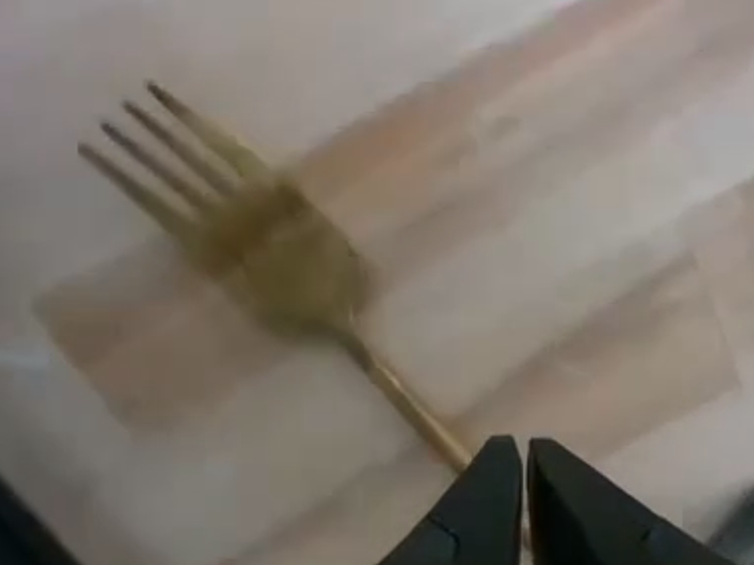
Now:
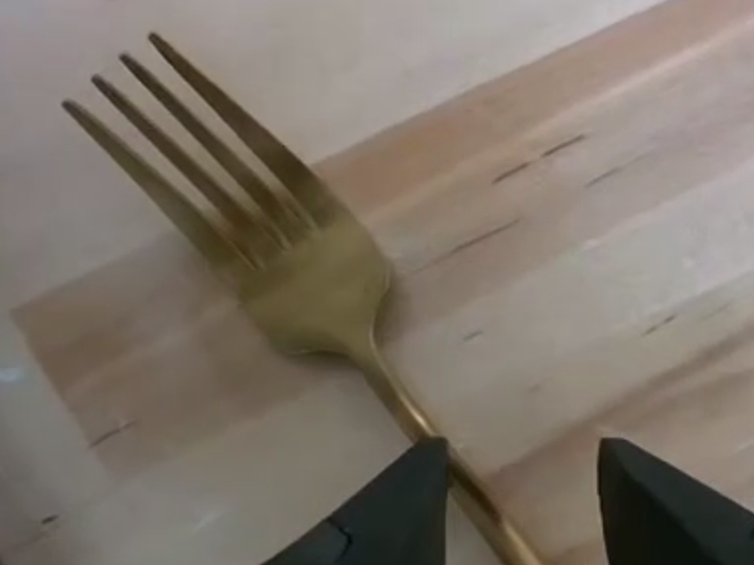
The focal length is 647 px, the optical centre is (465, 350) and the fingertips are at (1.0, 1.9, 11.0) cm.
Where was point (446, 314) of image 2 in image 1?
[408, 278]
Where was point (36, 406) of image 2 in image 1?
[62, 385]
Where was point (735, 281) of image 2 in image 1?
[653, 229]
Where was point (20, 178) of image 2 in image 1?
[18, 190]
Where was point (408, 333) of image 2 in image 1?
[376, 300]
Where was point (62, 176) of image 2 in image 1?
[62, 188]
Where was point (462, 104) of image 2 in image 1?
[411, 100]
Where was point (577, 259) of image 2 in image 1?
[518, 222]
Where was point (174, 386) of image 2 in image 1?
[181, 362]
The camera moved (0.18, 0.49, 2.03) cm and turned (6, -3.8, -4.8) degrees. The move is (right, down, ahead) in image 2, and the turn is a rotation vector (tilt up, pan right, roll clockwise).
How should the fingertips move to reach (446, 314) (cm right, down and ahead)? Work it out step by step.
Same point in image 1: (408, 278)
Lens distortion: small
Without the rotation = (408, 278) rotated by (-6, 3.8, 4.8) degrees = (455, 343)
Parallax in y = 343 - 314 = 29 px
Pixels from centre = 343 - 350 = -7 px
Depth = (focal length * move down - pixels from centre * move ahead) / parallax = (647 * 0.49 - (-7) * 2.03) / 29 = (317.03 - (-14.21)) / 29 = 331.24 / 29 = 11.4 cm
Right of the camera = (x - centre x) * depth / focal length = (446 - 465) * 11.4 / 647 = -0.3 cm
Down from the camera = (y - centre y) * depth / focal length = (314 - 350) * 11.4 / 647 = -0.6 cm
From the fingertips = (right, down, depth) - fingertips = (-0.3, -0.6, 11.4) - (1.0, 1.9, 11.0) = (-1.3, -2.5, 0.4) cm
If I closed now, would that point be between the fingertips? no
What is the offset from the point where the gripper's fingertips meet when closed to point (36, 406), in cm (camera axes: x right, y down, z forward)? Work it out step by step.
Same point in image 1: (62, 385)
Lens distortion: small
Without the rotation = (62, 385) rotated by (-6, 3.8, 4.8) degrees = (112, 420)
Parallax in x = 112 - 36 = 76 px
Pixels from centre = 112 - 465 = -353 px
Depth = (focal length * move right - pixels from centre * move ahead) / parallax = (647 * 0.18 - (-353) * 2.03) / 76 = (116.46 - (-716.59)) / 76 = 833.05 / 76 = 11.0 cm
Right of the camera = (x - centre x) * depth / focal length = (36 - 465) * 11.0 / 647 = -7.3 cm
Down from the camera = (y - centre y) * depth / focal length = (406 - 350) * 11.0 / 647 = 1.0 cm
From the fingertips = (right, down, depth) - fingertips = (-7.3, 1.0, 11.0) - (1.0, 1.9, 11.0) = (-8.3, -0.9, 0.0) cm
If I closed now, would that point be between the fingertips? no
